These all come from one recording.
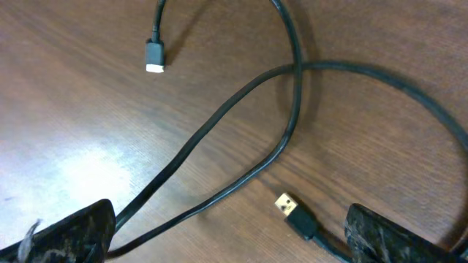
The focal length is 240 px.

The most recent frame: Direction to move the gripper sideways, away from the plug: right.
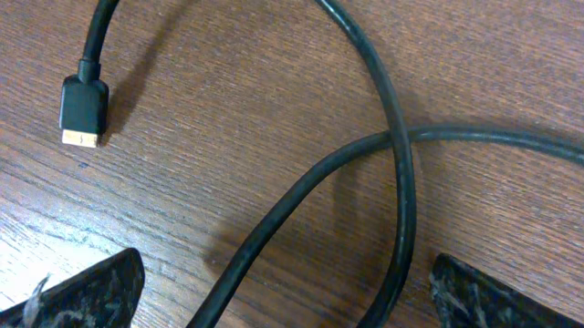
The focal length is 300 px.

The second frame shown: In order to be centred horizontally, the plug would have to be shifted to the right.
